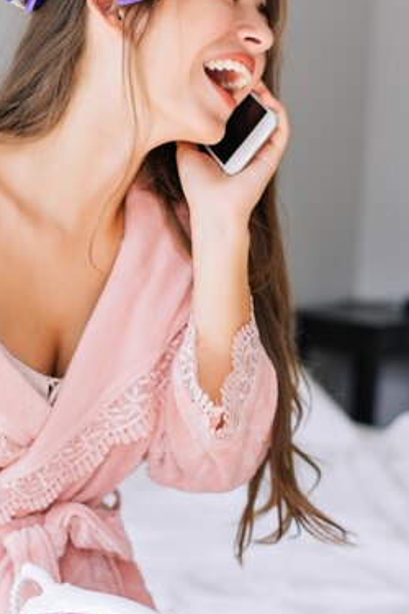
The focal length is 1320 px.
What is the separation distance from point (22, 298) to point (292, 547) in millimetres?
1124

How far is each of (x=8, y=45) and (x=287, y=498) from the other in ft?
4.74

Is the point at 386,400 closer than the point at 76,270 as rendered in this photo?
No

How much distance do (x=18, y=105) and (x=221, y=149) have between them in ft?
0.76

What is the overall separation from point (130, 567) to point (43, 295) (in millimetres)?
321

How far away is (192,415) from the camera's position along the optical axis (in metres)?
1.38

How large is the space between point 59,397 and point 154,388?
0.12 meters

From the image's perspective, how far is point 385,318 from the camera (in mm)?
3747

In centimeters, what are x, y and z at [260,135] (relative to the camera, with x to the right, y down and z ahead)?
(6, -19, 147)

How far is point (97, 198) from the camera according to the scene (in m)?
1.43

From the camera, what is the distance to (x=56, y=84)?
1.38 m

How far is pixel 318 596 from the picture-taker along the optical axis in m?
2.18

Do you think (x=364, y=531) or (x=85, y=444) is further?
(x=364, y=531)

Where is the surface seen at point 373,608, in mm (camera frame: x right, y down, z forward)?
(276, 491, 2145)

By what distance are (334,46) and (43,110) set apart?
2.53m

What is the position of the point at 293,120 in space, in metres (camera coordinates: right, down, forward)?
(0.25, -0.51, 3.63)

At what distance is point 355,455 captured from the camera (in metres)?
2.80

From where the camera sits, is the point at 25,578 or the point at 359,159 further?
the point at 359,159

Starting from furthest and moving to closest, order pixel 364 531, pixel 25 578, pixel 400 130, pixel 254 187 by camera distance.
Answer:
pixel 400 130 → pixel 364 531 → pixel 254 187 → pixel 25 578

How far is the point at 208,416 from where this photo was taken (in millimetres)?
1372

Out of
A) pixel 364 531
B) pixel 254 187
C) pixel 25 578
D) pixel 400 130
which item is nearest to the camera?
pixel 25 578

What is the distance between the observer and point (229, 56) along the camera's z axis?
4.47 ft

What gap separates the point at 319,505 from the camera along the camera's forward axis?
2540 millimetres
